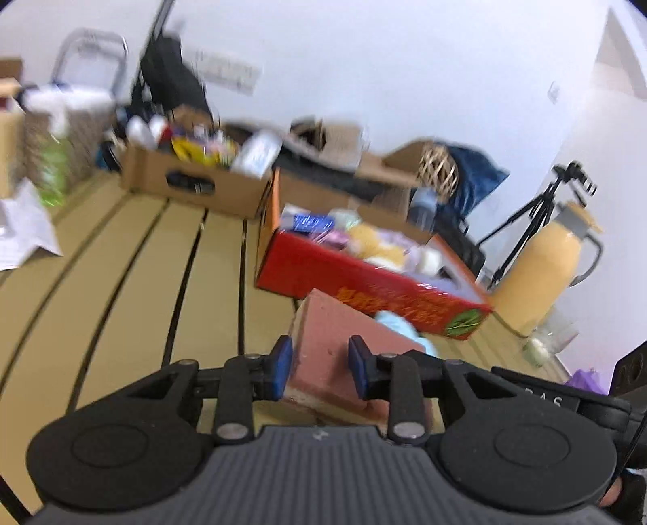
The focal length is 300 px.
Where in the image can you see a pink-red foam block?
[343, 347]

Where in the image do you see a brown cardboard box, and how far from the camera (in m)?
(194, 181), 0.377 m

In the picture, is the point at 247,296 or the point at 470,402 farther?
the point at 247,296

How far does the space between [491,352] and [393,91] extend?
88.1 cm

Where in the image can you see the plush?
[398,325]

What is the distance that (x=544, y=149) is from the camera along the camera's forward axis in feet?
3.62

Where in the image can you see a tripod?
(538, 226)

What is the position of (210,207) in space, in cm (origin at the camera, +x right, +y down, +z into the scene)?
(-15.9, -8.9, 40.6)

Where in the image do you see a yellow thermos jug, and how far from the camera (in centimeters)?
(542,266), 50.1 centimeters

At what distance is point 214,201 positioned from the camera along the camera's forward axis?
402mm

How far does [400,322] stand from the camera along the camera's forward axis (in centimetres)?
30.8

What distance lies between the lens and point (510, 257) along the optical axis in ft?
3.50

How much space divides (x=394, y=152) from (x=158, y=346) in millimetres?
845

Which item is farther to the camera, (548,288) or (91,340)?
(548,288)

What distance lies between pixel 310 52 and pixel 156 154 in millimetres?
710

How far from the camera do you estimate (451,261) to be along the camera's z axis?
49.2cm

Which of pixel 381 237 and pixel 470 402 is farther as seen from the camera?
pixel 381 237

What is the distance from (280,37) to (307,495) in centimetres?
103.4

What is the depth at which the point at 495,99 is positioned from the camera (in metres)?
0.94

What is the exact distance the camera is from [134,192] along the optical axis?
36.0 cm

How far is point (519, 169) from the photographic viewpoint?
114.3 cm

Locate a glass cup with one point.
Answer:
(550, 335)

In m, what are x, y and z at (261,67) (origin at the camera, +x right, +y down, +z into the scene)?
(-0.190, -0.633, 0.779)
